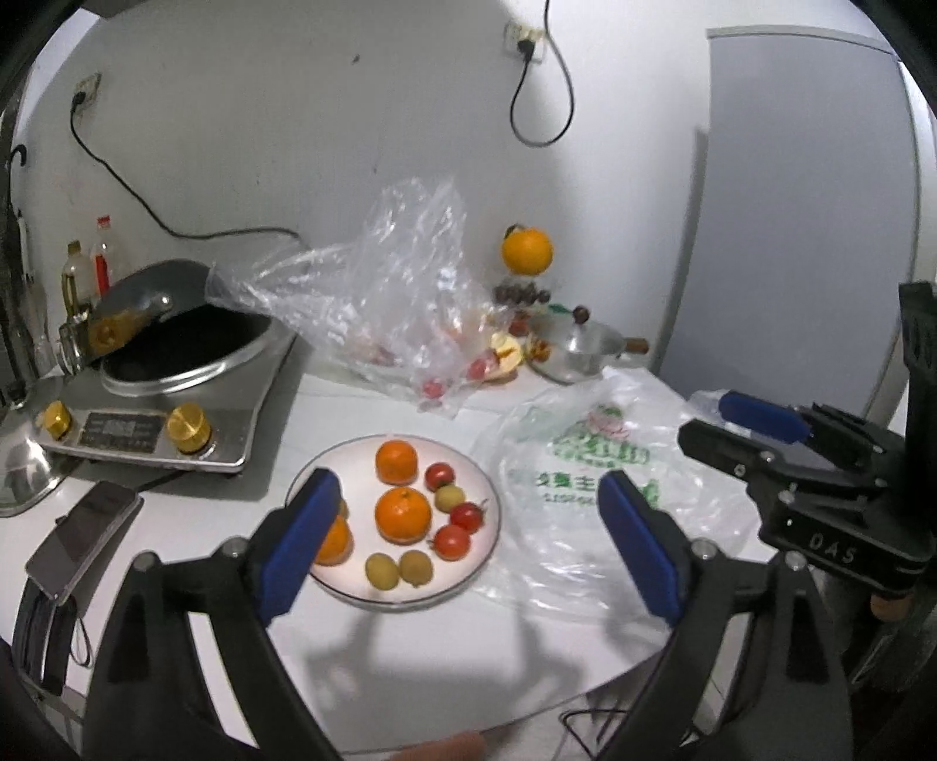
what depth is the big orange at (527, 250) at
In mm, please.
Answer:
608 mm
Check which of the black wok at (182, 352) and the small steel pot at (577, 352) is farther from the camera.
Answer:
the small steel pot
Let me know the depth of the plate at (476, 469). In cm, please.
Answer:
32 cm
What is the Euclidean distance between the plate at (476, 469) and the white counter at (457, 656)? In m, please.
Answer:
0.17 m
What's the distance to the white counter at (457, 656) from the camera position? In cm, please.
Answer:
19 cm
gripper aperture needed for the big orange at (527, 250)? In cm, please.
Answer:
10 cm
